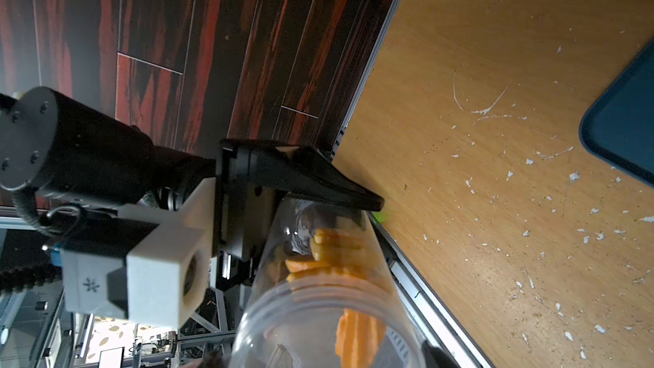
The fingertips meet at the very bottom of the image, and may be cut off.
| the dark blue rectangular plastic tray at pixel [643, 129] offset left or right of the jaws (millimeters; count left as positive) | -320 |
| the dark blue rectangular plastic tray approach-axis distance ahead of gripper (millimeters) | 217 |
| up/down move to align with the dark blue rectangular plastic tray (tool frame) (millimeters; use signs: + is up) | +30 |
